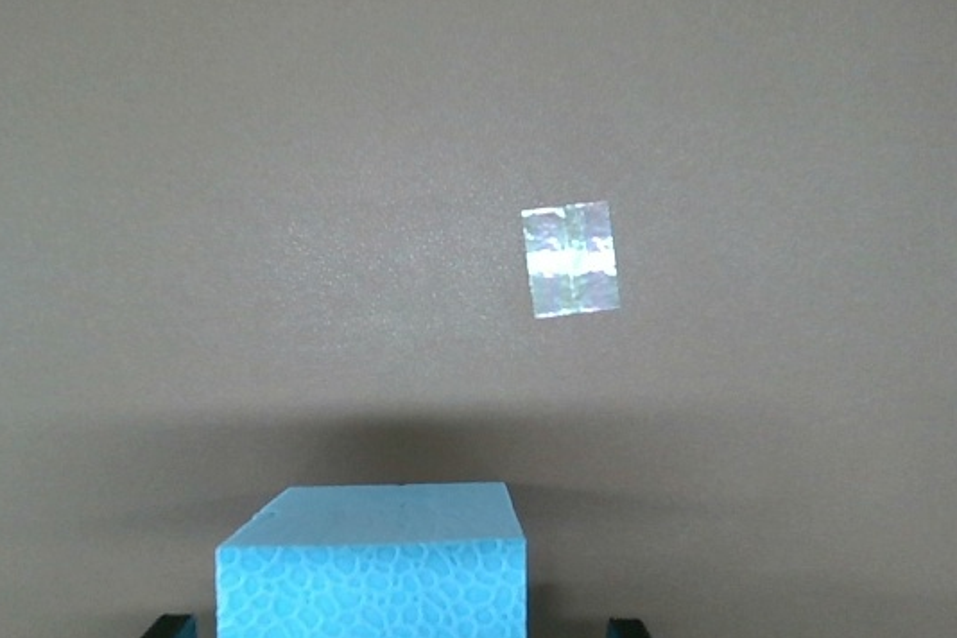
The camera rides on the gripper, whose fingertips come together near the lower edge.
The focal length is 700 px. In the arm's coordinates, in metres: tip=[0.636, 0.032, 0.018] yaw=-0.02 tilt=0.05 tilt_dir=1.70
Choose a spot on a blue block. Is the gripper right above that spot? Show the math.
Blue block: pixel (373, 603)
Spot straight below the gripper: (404, 632)
Offset right in the image ≈ -0.003 m
Offset up in the image ≈ 0.020 m
Image right, in the arm's axes = (cos(yaw), sin(yaw)) = (cos(-0.02), sin(-0.02)) = (1.000, -0.020)
Image up, in the arm's axes = (-sin(yaw), cos(yaw)) = (0.020, 1.000)
Move = offset right * image right + offset up * image up = -0.003 * (1.000, -0.020) + 0.020 * (0.020, 1.000) = (-0.003, 0.020) m
New position = tip + move = (0.636, 0.032) + (-0.003, 0.020) = (0.633, 0.052) m
Length of the move = sqrt((-0.003)^2 + 0.020^2) = 0.02022 m
Lined up (within 0.02 m)? 0.02022 >= 0.02, so no
